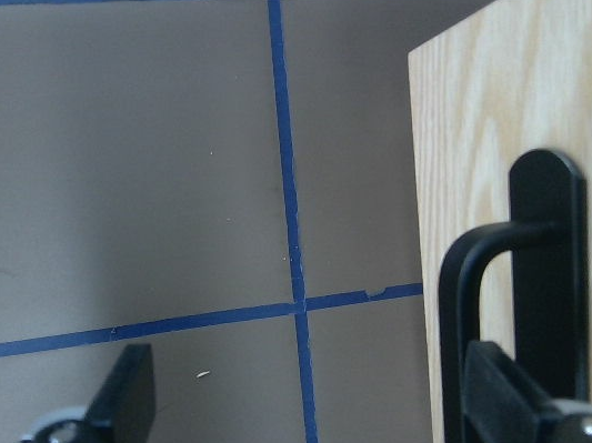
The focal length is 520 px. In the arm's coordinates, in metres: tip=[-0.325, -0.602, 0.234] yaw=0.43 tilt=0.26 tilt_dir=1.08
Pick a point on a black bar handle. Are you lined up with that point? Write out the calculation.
Black bar handle: pixel (548, 245)
Where the gripper would land: (229, 268)
Error right in the picture ~ 0.097 m
Error up in the picture ~ 0.031 m
Picture right, in the arm's axes = (cos(yaw), sin(yaw)) = (cos(0.43), sin(0.43)) = (0.909, 0.417)
Picture up, in the arm's axes = (-sin(yaw), cos(yaw)) = (-0.417, 0.909)
Move = error right * picture right + error up * picture up = 0.097 * (0.909, 0.417) + 0.031 * (-0.417, 0.909) = (0.075, 0.069) m
Target = tip + move = (-0.325, -0.602) + (0.075, 0.069) = (-0.250, -0.533) m
Length of the move = sqrt(0.075**2 + 0.069**2) = 0.102 m
Lined up (within 0.02 m)? 0.102 >= 0.02, so no
